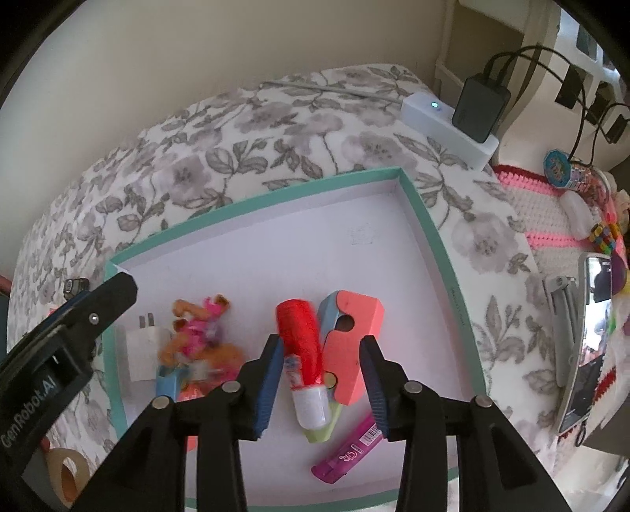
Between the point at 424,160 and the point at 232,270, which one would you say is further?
the point at 424,160

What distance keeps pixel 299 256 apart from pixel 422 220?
0.10 meters

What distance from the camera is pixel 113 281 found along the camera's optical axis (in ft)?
0.30

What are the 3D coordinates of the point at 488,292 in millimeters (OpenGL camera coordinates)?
(139, -12, -164)

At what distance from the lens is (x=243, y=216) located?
0.614ft

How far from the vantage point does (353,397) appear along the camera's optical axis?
0.434 ft

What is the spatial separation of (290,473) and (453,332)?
15.9cm

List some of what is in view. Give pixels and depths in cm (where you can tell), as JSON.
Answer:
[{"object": "white charger plug", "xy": [140, 352], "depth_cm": 14.5}, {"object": "pink tube", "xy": [349, 452], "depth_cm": 12.8}, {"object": "white power strip", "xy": [449, 130], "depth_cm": 19.3}, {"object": "white cap", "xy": [311, 407], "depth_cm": 11.9}, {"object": "phone", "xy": [586, 338]}, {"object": "teal-rimmed white tray", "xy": [256, 199], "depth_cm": 17.4}]

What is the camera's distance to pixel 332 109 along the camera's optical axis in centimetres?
24.5

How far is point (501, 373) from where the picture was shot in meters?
0.14

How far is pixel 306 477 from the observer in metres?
0.13

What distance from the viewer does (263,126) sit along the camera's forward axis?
0.809ft

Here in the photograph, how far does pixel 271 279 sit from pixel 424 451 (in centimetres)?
15.6

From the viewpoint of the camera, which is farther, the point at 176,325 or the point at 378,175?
the point at 378,175

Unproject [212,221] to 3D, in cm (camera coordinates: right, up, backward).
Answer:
(-8.9, 4.6, -18.3)

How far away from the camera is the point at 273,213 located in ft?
0.63

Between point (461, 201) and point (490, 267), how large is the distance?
0.07m
